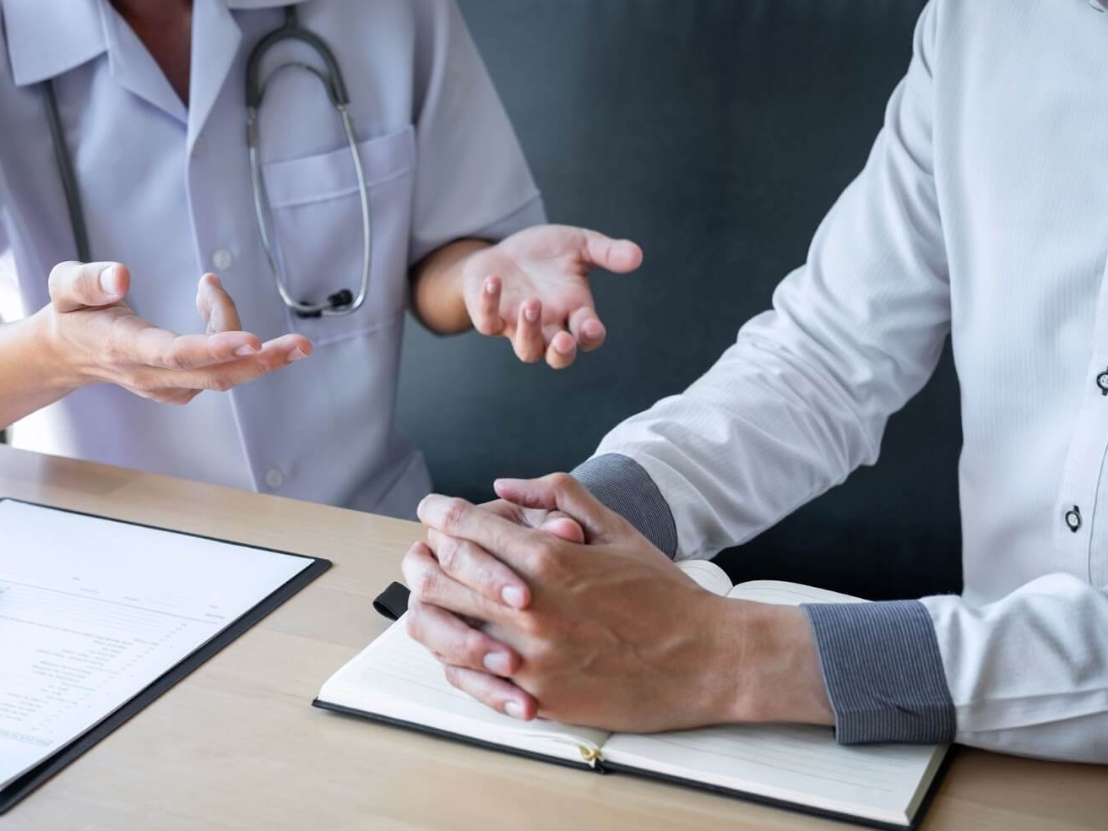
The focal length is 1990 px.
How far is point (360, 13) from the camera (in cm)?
137.1
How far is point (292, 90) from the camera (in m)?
1.351
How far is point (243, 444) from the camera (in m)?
1.363
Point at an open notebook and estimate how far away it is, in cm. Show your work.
Pixel: (660, 755)
Edge pixels: (331, 679), (936, 776)
Size in the image = √((936 - 331)² + (776 - 679)²) = 613 px
Actual size ≈ 27.2 cm
Depth = focal length × actual size / size in the image = 1990 × 27.2 / 613 = 88.3 cm
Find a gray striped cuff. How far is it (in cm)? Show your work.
Pixel: (883, 672)
Edge pixels: (836, 605), (931, 741)
Size in the image = √((931 - 836)² + (741 - 605)²) = 166 px
Actual size ≈ 7.4 cm
Depth = focal length × actual size / size in the image = 1990 × 7.4 / 166 = 88.7 cm
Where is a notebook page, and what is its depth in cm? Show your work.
Pixel: (790, 749)
Edge pixels: (615, 735), (931, 776)
Size in the image = √((931 - 615)² + (776 - 735)²) = 319 px
Actual size ≈ 14.0 cm
Depth = focal length × actual size / size in the image = 1990 × 14.0 / 319 = 87.3 cm
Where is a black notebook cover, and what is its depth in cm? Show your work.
Pixel: (399, 605)
Edge pixels: (313, 702), (913, 826)
Size in the image = √((913 - 313)² + (826 - 702)²) = 613 px
Actual size ≈ 31.3 cm
Depth = focal length × actual size / size in the image = 1990 × 31.3 / 613 = 101.6 cm
